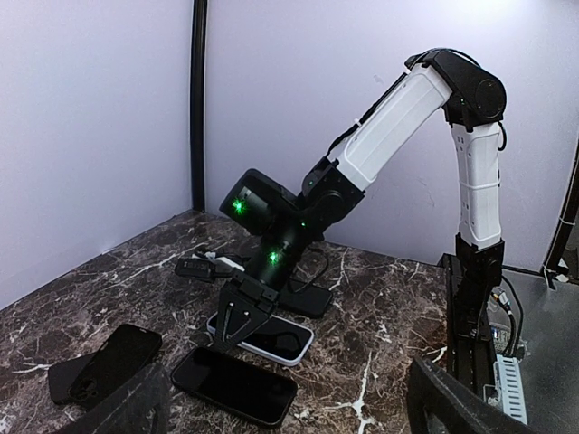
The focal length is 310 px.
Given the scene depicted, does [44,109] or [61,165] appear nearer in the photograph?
[44,109]

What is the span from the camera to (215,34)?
0.763 meters

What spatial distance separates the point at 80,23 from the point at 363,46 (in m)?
0.620

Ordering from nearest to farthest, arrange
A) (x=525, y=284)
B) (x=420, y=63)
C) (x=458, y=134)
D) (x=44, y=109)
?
(x=420, y=63) → (x=458, y=134) → (x=44, y=109) → (x=525, y=284)

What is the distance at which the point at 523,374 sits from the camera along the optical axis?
1.076 ft

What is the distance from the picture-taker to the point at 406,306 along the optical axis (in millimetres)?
510

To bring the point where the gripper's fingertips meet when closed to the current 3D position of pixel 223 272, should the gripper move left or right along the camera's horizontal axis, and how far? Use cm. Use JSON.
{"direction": "left", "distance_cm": 8.0}

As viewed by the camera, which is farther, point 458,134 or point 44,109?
point 44,109

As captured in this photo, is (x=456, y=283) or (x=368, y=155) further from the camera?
(x=456, y=283)

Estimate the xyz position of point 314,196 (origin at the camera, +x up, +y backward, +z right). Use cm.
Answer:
(2.6, -36.7, 3.8)

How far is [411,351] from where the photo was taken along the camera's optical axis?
407mm

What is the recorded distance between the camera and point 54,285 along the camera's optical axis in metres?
0.491

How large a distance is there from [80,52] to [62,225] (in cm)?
36.3

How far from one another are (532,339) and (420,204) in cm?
39.9

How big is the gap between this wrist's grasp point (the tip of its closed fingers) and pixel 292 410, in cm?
28.5

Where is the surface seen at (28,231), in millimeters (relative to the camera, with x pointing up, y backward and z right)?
(-25, -465, -496)

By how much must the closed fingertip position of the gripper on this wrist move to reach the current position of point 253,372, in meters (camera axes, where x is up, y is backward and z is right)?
(-0.141, -0.268, -0.039)

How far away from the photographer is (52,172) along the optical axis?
0.497 metres

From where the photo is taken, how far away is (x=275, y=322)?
45.1 centimetres

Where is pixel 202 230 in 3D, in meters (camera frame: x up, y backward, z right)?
(-0.030, -0.767, -0.202)

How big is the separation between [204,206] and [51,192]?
0.508 m

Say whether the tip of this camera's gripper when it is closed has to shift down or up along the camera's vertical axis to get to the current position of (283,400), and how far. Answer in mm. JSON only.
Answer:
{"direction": "down", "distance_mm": 160}

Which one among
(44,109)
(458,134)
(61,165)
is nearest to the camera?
(458,134)

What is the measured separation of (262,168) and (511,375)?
0.745 meters

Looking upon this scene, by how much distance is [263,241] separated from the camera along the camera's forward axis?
394 millimetres

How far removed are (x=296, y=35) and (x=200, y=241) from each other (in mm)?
553

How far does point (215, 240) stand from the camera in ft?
2.375
